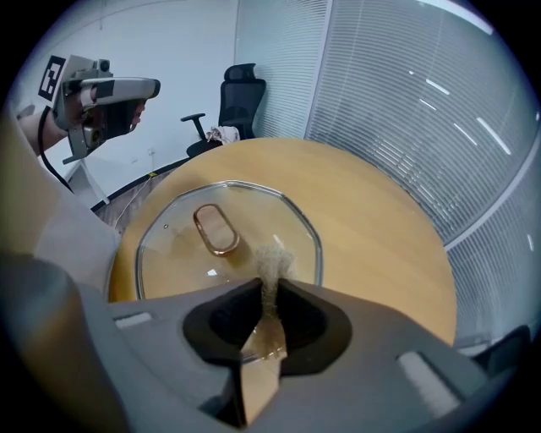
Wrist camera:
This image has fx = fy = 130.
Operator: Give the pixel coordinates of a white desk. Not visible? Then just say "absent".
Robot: absent
